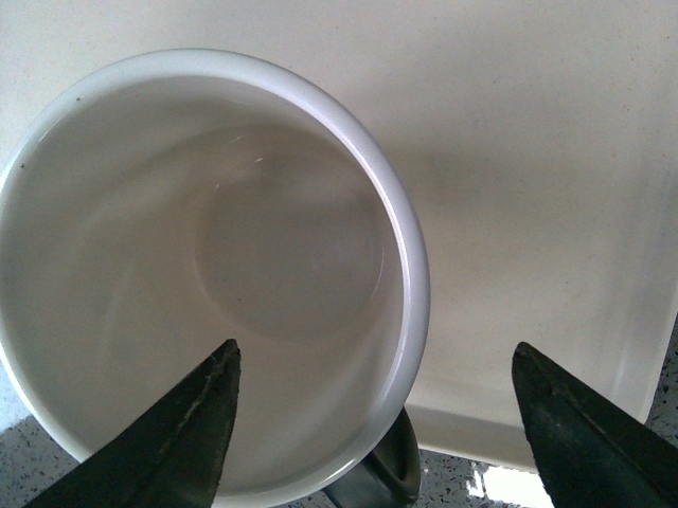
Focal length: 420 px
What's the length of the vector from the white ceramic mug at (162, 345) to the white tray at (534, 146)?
About 0.146 meters.
